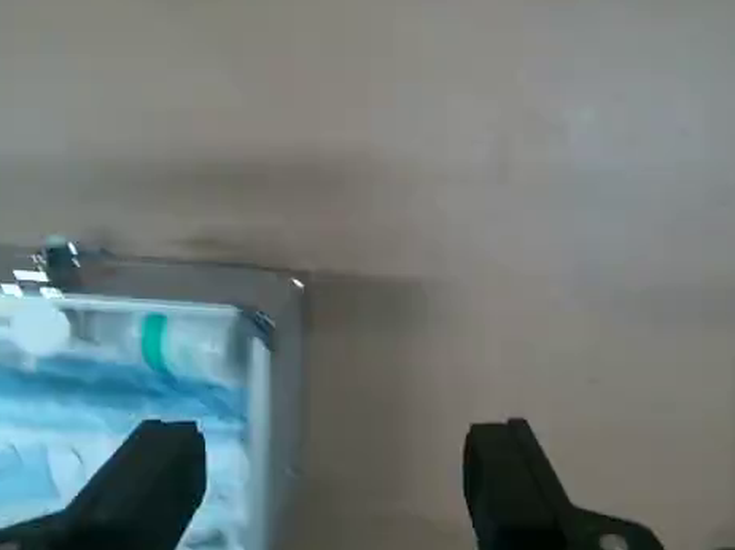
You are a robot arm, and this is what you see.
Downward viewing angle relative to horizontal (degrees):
79
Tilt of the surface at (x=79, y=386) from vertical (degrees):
42
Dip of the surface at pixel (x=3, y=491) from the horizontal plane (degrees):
7
